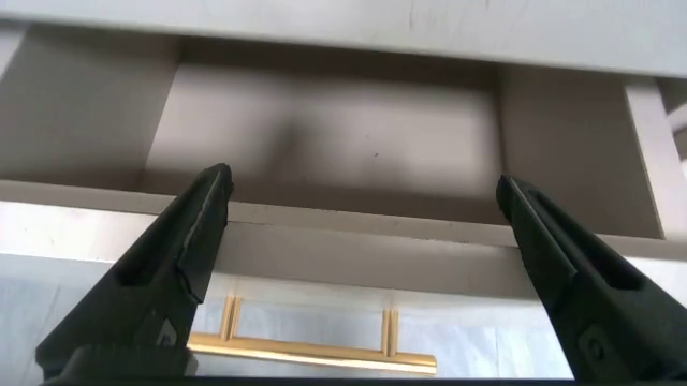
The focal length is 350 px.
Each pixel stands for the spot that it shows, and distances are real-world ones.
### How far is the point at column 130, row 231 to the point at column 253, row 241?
It comes to 4.6 centimeters.

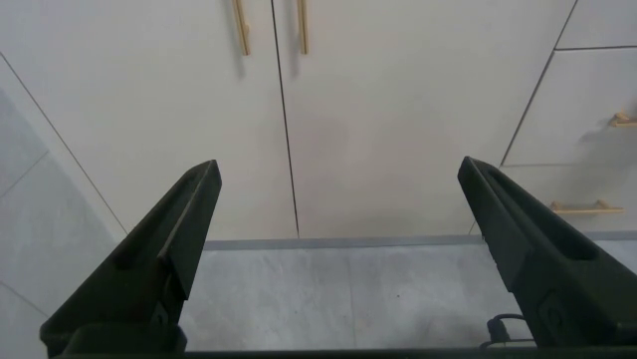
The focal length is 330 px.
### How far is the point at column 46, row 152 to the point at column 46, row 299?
It comes to 26.0 centimeters.

